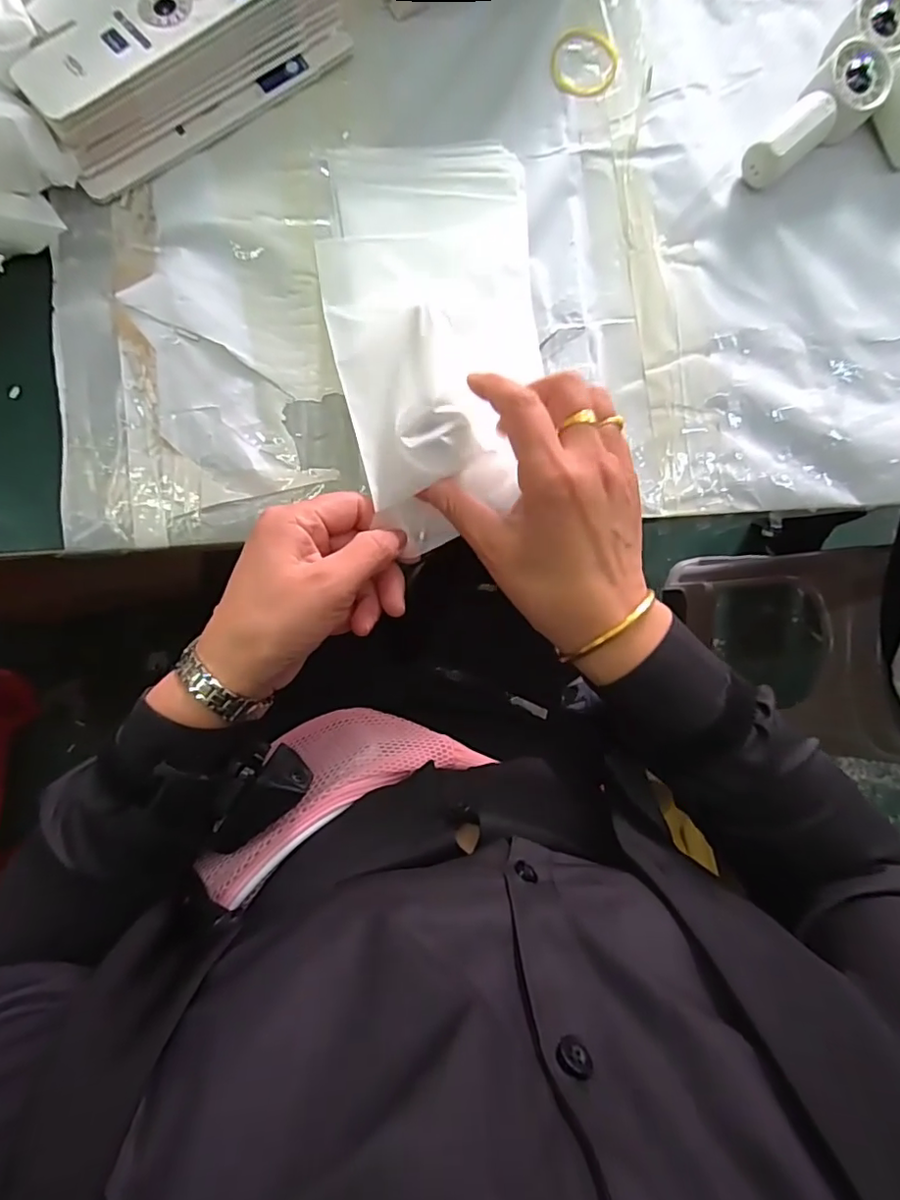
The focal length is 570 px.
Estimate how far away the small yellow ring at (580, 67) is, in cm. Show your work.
Endpoints: (584, 28), (584, 98)
Physical span ≈ 4.8 cm
Span in the image = 98 - 28 = 70 px
Distance = focal length * physical span / span in the image = 570 * 4.8 / 70 = 39.1 cm
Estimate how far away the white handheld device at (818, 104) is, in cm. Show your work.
Endpoints: (879, 49), (754, 190)
Physical span ≈ 12.9 cm
Span in the image = sqrt((879 - 754)^2 + (190 - 49)^2) = 188 px
Distance = focal length * physical span / span in the image = 570 * 12.9 / 188 = 39.1 cm
